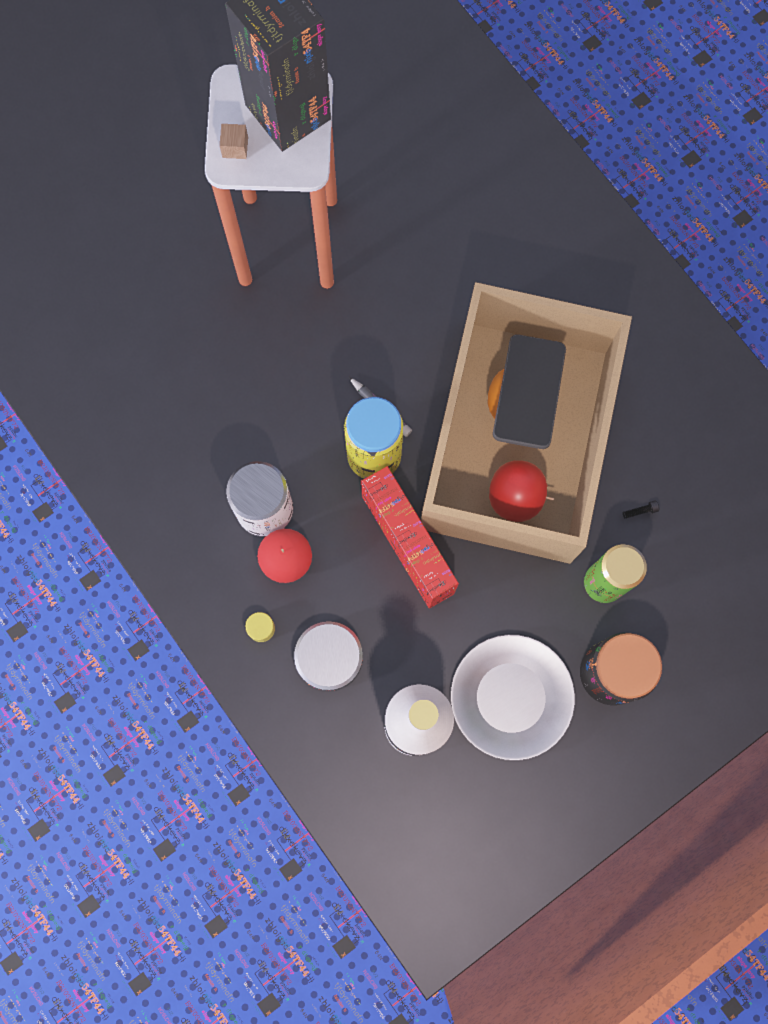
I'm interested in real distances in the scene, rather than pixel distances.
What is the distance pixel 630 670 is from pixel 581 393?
0.39 metres

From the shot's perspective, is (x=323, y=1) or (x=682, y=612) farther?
(x=323, y=1)

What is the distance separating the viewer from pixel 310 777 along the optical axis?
1.50 meters

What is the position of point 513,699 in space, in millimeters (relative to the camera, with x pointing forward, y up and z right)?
(1520, -237, 163)

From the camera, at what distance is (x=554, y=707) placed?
59.53 inches

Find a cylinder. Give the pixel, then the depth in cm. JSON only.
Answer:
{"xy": [260, 627], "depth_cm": 151.2}

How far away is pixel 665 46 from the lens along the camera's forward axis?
242.1cm

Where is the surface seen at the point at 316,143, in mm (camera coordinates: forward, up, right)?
(1355, 415, -76)

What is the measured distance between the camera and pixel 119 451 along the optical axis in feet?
5.21

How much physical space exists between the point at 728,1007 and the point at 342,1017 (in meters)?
0.66

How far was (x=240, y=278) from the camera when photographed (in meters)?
1.62

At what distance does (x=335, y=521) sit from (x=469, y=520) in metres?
0.21

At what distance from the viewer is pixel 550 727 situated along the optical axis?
150.4 centimetres

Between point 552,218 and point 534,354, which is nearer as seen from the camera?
point 534,354

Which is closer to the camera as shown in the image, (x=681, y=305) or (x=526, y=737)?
(x=526, y=737)

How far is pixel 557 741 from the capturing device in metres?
1.49

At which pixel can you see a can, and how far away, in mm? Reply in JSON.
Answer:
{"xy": [328, 656], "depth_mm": 1499}

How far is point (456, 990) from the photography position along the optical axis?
6.372 feet

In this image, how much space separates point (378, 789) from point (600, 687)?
1.003ft
